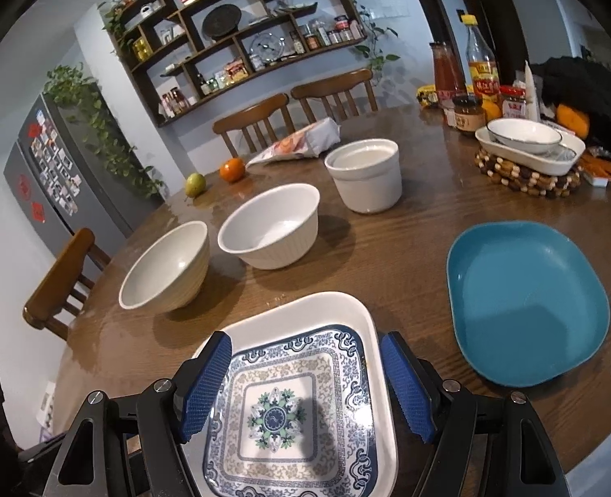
What is the distance between point (221, 110) and point (420, 127), measured point to point in cm?
126.7
Work out how far point (212, 277) is from the camera's viewpoint. Answer in cm.
29.2
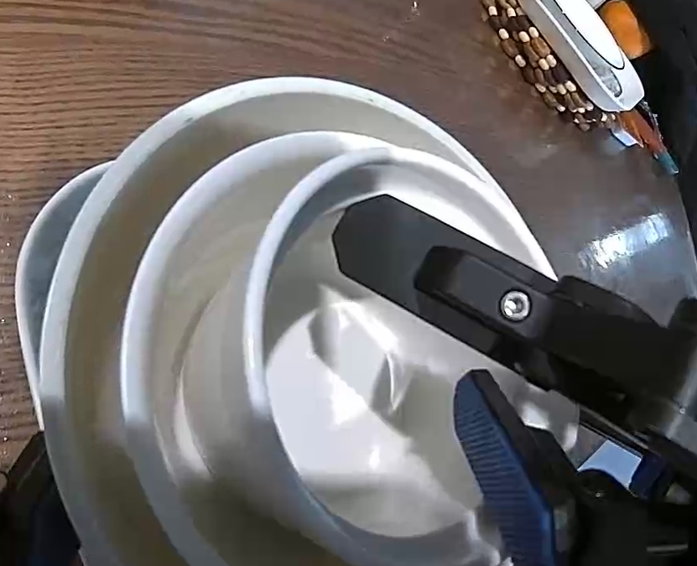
What is the distance between point (655, 199) and point (439, 3), measured point to point in cm?
33.0
Work out how far point (284, 390) is from the camera's viewpoint. Answer in cm.
12.9
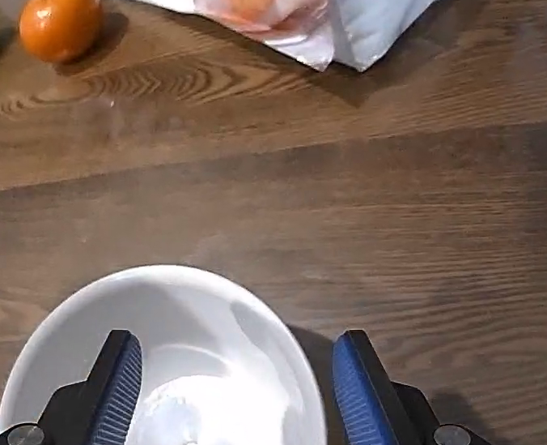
What is the distance between point (414, 233) and point (234, 307), measured point to point in cm?
8.6
Work out how far point (234, 307) is from the camera's viewpoint. Answer in cm.
14.3
